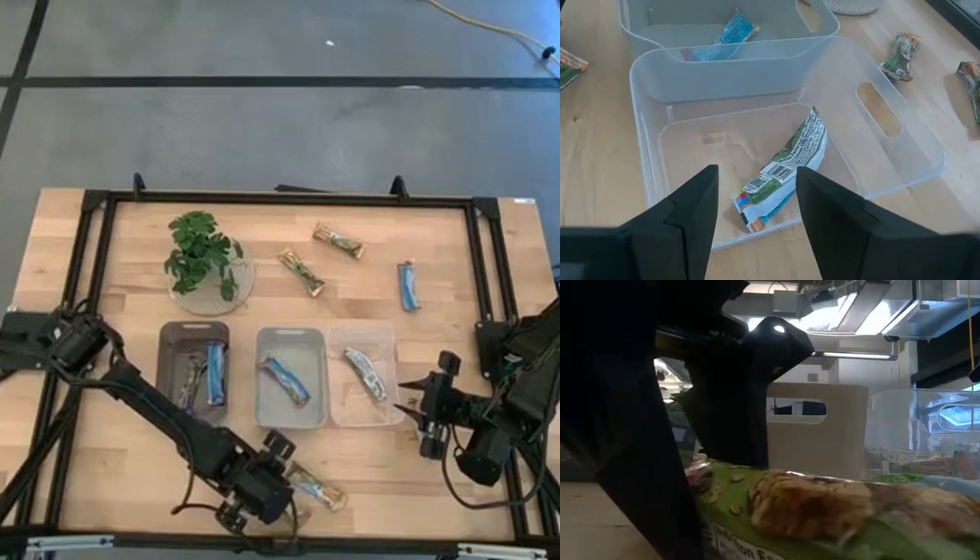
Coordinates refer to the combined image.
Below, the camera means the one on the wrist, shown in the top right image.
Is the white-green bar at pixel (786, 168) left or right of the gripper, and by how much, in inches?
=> Right 1.2 in.
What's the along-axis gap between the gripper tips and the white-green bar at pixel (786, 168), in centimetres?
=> Approximately 8.6 cm.
